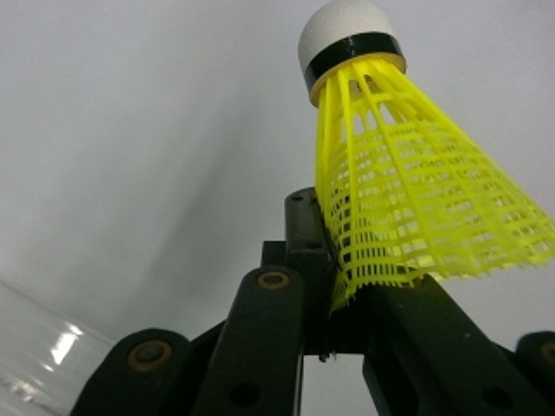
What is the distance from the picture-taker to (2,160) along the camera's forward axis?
0.756ft

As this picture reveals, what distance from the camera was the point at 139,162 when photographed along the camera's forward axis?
0.228 meters

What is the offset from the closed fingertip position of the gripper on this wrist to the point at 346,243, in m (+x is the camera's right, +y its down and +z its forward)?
(0.004, 0.000, -0.032)

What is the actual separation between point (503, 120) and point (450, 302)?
0.200 m

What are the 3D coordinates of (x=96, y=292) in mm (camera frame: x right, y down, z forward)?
(-108, 50, 225)

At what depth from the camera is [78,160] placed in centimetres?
22.9

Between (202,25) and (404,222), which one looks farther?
(202,25)

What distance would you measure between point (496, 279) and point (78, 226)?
0.251 meters

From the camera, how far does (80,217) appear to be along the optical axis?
22.8 cm

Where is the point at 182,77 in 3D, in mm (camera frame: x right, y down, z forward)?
(-58, -80, 230)

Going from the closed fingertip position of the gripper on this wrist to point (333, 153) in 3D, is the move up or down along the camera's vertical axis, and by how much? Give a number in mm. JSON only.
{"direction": "up", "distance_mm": 20}

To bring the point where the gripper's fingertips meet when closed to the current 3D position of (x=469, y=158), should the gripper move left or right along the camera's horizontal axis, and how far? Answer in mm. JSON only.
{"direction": "right", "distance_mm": 29}

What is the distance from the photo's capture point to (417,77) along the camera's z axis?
0.741ft

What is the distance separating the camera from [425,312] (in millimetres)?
64

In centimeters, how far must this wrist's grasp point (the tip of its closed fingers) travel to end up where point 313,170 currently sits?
11.6

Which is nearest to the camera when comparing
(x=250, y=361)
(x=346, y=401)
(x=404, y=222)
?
(x=250, y=361)

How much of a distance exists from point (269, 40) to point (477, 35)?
12.7 centimetres

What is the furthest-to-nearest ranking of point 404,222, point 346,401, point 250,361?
point 346,401 → point 404,222 → point 250,361

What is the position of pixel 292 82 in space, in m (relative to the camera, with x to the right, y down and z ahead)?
(0.009, -0.076, 0.228)

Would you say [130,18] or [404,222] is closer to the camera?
[404,222]

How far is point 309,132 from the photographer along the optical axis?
0.226 m

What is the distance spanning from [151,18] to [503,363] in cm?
25.2

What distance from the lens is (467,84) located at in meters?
0.225

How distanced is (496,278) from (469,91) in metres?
0.113

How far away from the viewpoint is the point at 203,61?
230 mm

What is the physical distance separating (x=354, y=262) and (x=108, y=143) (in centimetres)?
20.0

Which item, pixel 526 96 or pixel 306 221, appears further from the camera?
pixel 526 96
